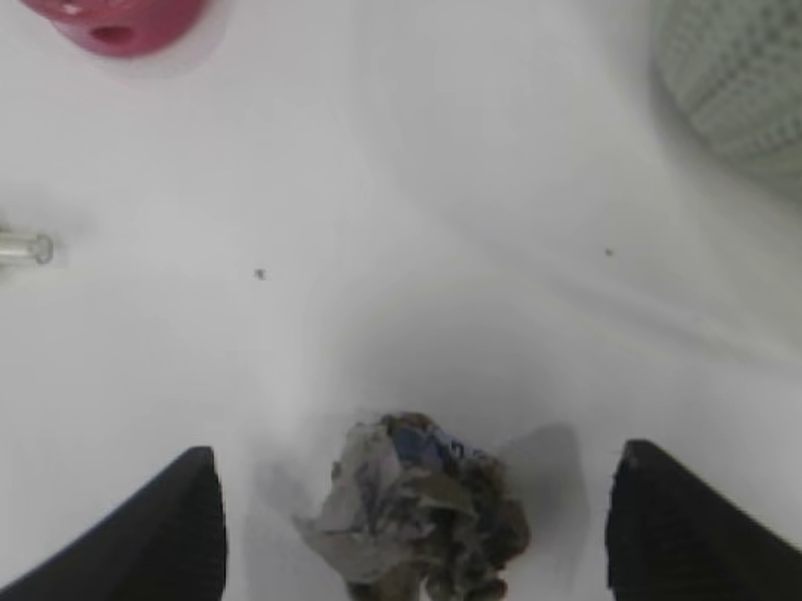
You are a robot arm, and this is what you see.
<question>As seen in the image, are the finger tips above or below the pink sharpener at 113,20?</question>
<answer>below</answer>
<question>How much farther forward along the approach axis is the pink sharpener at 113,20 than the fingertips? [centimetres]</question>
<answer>4.2</answer>
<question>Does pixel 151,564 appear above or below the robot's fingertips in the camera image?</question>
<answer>below</answer>
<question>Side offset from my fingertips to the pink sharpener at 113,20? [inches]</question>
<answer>left: 2.0</answer>
